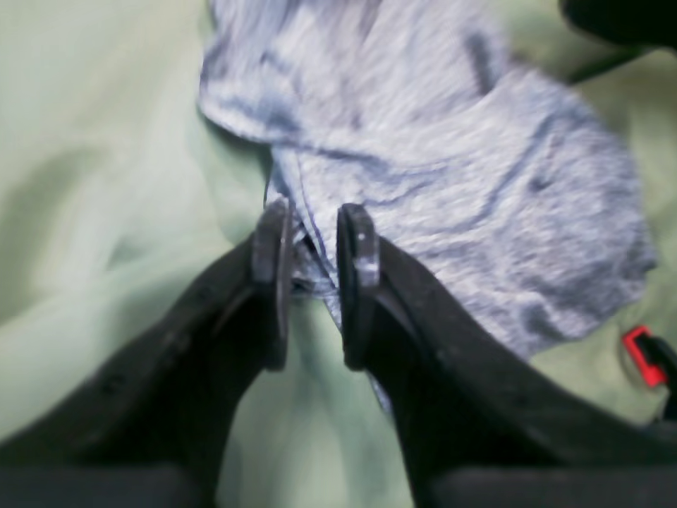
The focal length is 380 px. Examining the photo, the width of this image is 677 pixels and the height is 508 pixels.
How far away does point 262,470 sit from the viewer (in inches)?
6.74

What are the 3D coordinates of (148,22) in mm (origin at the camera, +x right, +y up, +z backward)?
(-101, 123, -198)

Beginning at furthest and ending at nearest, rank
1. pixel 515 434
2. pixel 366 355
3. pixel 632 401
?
1. pixel 632 401
2. pixel 366 355
3. pixel 515 434

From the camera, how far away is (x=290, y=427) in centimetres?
17.8

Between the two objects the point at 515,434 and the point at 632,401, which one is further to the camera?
the point at 632,401

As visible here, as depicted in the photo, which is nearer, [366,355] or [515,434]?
[515,434]

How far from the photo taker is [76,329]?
160 mm

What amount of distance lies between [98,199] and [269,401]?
12.4 cm

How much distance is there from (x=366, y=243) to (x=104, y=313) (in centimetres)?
13.7

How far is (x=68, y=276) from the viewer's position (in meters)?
0.16

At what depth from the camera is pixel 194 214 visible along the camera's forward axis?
0.18 m

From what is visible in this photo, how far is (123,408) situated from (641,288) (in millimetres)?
286

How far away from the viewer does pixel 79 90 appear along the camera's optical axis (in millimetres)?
182

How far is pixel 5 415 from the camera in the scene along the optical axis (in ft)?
0.48

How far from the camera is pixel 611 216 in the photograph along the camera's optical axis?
9.10 inches

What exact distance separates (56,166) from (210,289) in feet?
0.48

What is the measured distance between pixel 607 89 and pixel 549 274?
0.16 meters

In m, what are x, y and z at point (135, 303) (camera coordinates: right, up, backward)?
(-0.091, -0.022, -0.167)

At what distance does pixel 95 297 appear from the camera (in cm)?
16.5

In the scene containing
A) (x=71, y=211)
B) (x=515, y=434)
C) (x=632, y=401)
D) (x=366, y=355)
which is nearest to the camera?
(x=515, y=434)

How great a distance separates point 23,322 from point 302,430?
13.2 cm

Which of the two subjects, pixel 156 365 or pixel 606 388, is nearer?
pixel 156 365

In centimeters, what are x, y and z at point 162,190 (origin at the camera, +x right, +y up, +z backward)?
(-8.6, 3.1, -18.2)
